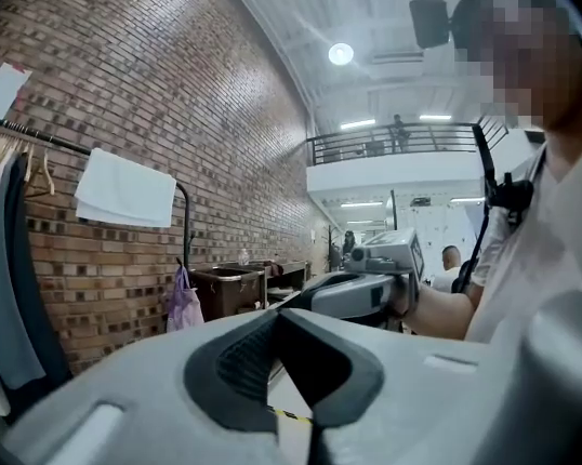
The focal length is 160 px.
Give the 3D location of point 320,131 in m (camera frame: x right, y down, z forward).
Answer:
(1.005, -3.310, 4.833)

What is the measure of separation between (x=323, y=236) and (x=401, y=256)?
5.048 m

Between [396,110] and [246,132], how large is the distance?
5180 millimetres

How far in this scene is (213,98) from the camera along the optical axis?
1146 mm

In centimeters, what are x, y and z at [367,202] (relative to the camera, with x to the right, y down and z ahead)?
(225.9, -87.8, 459.0)

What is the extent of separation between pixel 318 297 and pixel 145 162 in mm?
1133

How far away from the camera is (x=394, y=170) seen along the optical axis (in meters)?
3.093

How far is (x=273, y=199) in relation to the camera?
214.9 centimetres

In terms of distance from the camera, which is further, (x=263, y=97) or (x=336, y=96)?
(x=336, y=96)

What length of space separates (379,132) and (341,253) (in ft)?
10.089

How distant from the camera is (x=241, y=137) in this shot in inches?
60.63

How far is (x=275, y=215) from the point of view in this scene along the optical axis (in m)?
2.189

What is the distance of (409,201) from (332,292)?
4.563 m

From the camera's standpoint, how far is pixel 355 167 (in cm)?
338.9

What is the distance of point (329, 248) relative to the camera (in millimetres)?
3405

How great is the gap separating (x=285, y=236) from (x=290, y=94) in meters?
3.165

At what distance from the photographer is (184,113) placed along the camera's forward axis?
902mm

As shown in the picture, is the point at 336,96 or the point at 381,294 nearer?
the point at 381,294

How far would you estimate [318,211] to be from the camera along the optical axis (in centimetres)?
459.9

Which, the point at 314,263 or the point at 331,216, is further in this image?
the point at 331,216

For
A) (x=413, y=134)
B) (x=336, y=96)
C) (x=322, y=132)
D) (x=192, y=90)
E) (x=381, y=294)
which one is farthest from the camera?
(x=322, y=132)

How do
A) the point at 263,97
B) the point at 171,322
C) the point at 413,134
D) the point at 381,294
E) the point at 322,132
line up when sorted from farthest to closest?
the point at 322,132
the point at 413,134
the point at 263,97
the point at 171,322
the point at 381,294

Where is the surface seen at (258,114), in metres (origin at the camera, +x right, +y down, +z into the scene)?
(-0.412, -1.555, 1.832)
